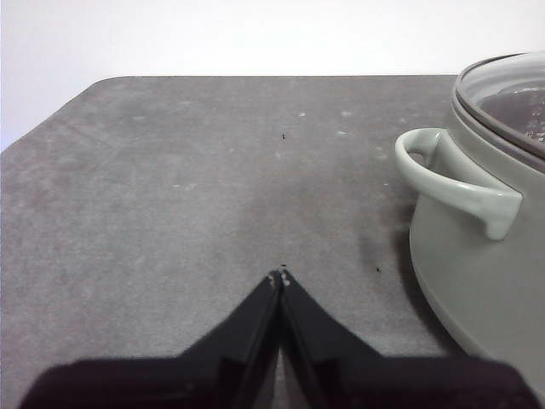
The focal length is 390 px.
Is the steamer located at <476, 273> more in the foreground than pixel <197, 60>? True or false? true
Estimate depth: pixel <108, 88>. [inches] 26.9 inches
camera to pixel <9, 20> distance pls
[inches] 27.0 inches
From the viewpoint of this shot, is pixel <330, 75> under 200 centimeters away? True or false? true
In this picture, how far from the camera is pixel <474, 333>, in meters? 0.203 meters
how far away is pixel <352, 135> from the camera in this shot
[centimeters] 50.3 centimeters
